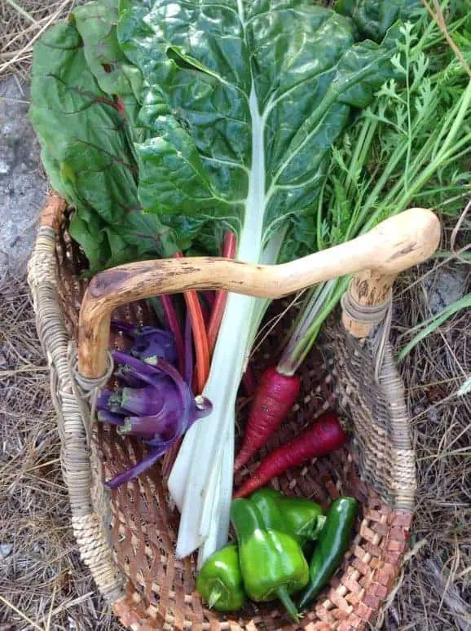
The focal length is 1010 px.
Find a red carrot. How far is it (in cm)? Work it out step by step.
Location: (297, 452)
Edge pixels: (234, 495), (340, 425)
Apparent size = sqrt((340 - 234)**2 + (495 - 425)**2) = 127 px
Physical size ~ 11.5 cm
Distance = focal length * physical size / apparent size = 1010 * 11.5 / 127 = 91.5 cm
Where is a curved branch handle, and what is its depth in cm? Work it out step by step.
Location: (257, 279)
Edge pixels: (81, 315), (437, 240)
Apparent size = sqrt((437 - 81)**2 + (315 - 240)**2) = 364 px
Physical size ~ 24.9 cm
Distance = focal length * physical size / apparent size = 1010 * 24.9 / 364 = 69.1 cm
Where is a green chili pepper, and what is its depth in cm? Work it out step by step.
Location: (268, 558)
Edge pixels: (237, 499), (297, 619)
Apparent size = sqrt((297 - 237)**2 + (619 - 499)**2) = 134 px
Physical size ~ 11.1 cm
Distance = focal length * physical size / apparent size = 1010 * 11.1 / 134 = 83.7 cm
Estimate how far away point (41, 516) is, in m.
0.995
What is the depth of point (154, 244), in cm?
88.1
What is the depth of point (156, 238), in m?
0.874
